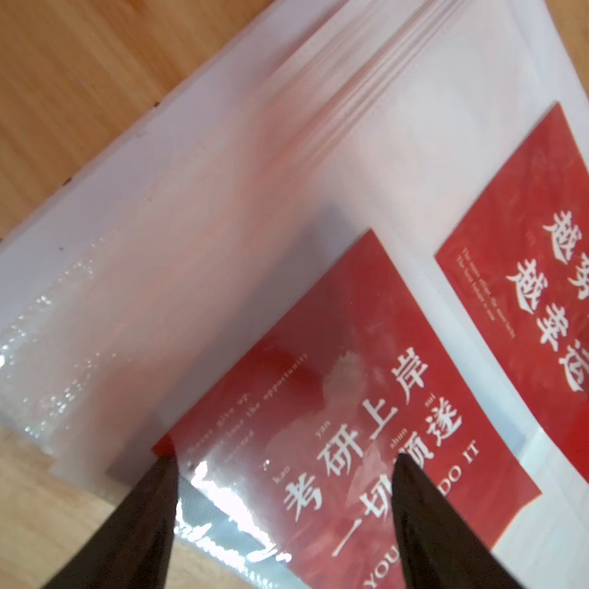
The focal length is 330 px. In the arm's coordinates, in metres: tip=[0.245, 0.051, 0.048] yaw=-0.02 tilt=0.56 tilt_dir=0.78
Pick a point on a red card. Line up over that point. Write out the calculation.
Red card: at (349, 389)
Where the gripper would land: (247, 427)
Gap right in the picture ≈ 0.036 m
Gap up in the picture ≈ 0.013 m
Picture right, in the arm's axes = (cos(yaw), sin(yaw)) = (cos(-0.02), sin(-0.02)) = (1.000, -0.020)
Picture up, in the arm's axes = (-sin(yaw), cos(yaw)) = (0.020, 1.000)
Move = gap right · picture right + gap up · picture up = 0.036 · (1.000, -0.020) + 0.013 · (0.020, 1.000) = (0.036, 0.012) m
New position = tip + move = (0.245, 0.051) + (0.036, 0.012) = (0.281, 0.063) m
Length of the move = √(0.036² + 0.012²) = 0.038 m
Lined up to begin with (within 0.02 m)? 0.038 ≥ 0.02, so no
